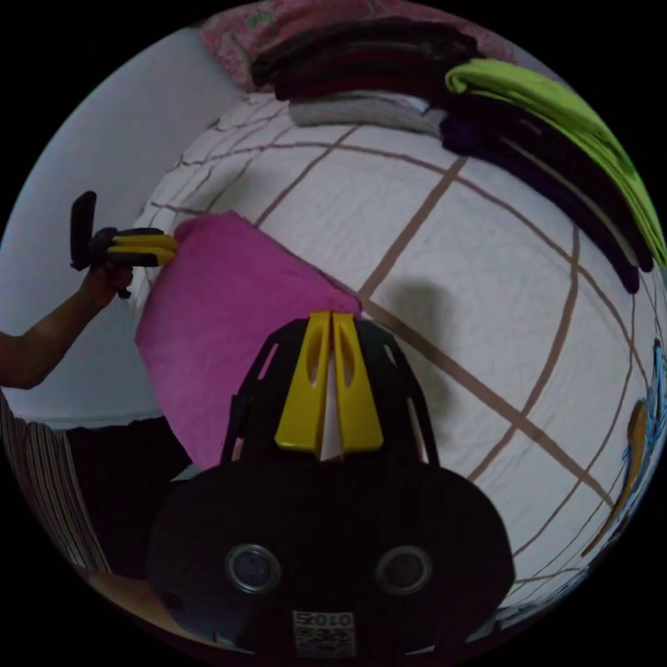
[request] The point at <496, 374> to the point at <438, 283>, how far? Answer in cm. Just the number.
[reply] 11.7
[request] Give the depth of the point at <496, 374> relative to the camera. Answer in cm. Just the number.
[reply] 16.6
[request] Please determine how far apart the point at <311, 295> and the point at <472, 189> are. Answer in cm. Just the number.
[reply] 27.7
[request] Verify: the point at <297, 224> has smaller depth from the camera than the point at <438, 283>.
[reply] nope
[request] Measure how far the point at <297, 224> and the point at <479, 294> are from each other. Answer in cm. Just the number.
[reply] 26.4
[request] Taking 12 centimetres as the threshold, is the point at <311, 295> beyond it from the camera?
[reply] yep
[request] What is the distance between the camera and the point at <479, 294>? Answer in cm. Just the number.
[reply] 17.8
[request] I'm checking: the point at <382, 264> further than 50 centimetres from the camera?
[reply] nope
